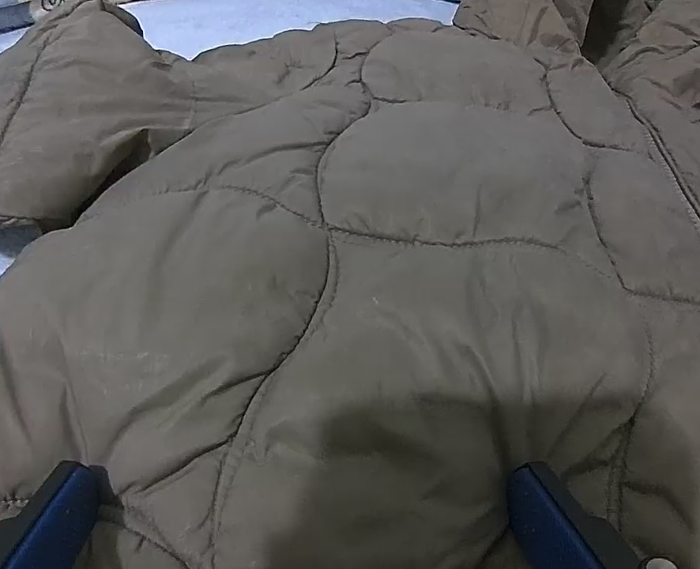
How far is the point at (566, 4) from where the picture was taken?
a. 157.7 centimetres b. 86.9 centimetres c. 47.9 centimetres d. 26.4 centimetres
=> d.
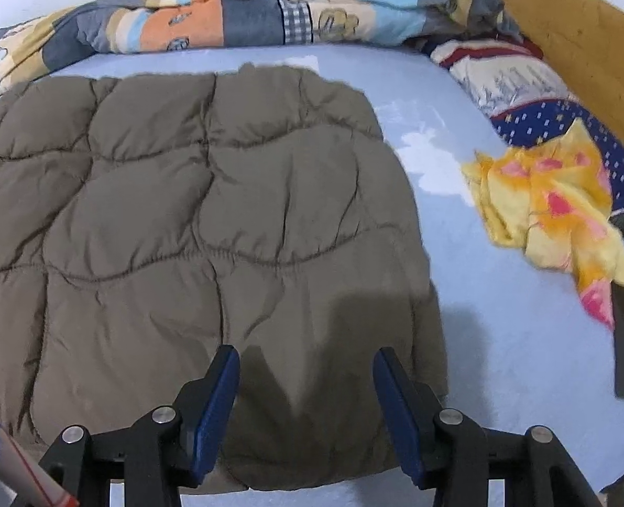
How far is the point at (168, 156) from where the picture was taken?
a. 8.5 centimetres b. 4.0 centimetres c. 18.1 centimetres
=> c.
